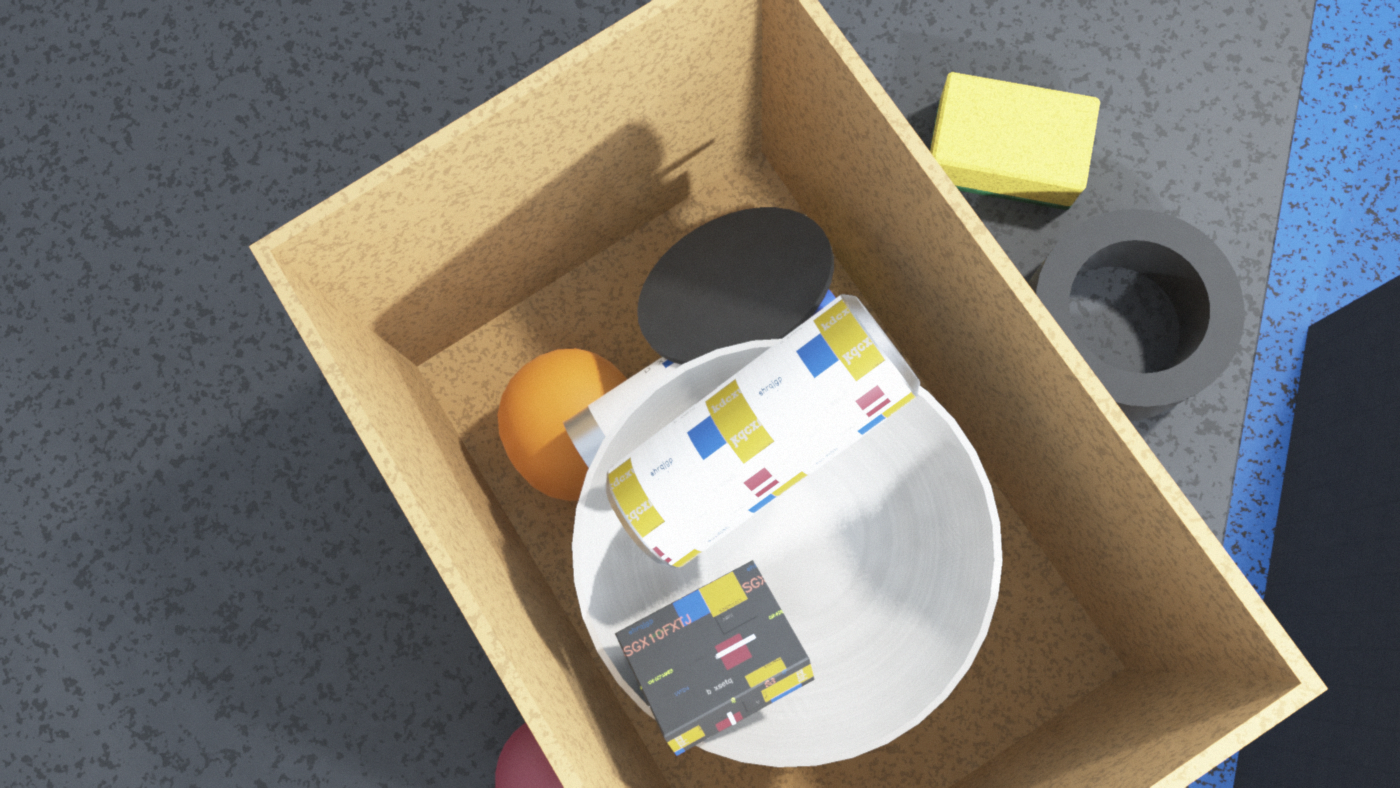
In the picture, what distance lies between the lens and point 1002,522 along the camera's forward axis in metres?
0.670

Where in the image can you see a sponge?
(1014,140)

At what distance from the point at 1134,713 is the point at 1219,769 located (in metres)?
1.026

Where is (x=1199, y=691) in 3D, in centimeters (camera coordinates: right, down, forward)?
(21.8, 13.0, 51.4)

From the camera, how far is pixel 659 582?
1.876ft

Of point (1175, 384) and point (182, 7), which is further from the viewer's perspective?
point (182, 7)

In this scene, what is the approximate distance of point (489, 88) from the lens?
74.4 centimetres

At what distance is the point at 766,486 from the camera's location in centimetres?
48.5

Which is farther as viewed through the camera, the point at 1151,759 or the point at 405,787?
the point at 405,787

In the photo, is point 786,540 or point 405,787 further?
point 405,787

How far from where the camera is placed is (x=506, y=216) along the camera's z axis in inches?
23.46

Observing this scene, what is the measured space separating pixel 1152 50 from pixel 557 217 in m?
0.387

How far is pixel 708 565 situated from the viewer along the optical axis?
582 millimetres

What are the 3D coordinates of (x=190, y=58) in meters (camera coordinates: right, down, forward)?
(-0.329, -0.217, 0.759)

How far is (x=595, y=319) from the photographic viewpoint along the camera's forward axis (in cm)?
70.6

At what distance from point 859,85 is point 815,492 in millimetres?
197

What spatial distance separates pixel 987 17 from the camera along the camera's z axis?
0.736 metres

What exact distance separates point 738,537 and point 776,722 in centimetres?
9.0
